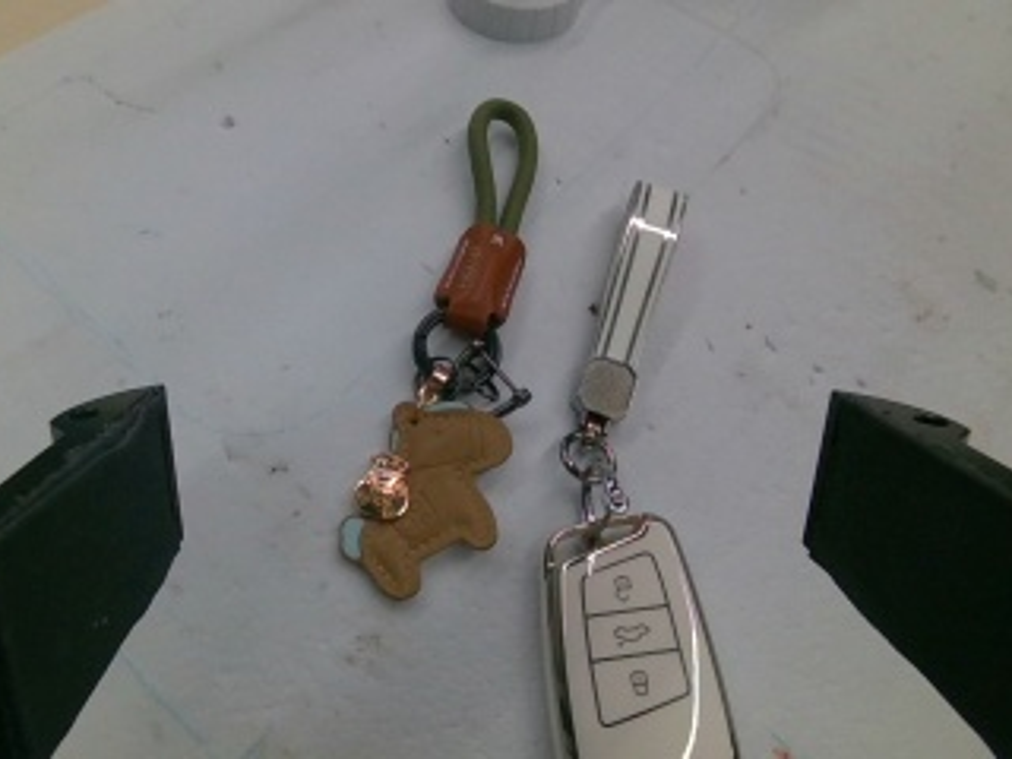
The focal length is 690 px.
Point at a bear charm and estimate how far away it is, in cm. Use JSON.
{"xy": [425, 513], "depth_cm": 18.6}
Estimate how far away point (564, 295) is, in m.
0.23
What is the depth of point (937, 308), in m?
0.24
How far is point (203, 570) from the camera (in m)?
0.18
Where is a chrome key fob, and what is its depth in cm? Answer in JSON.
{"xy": [634, 681], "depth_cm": 16.0}
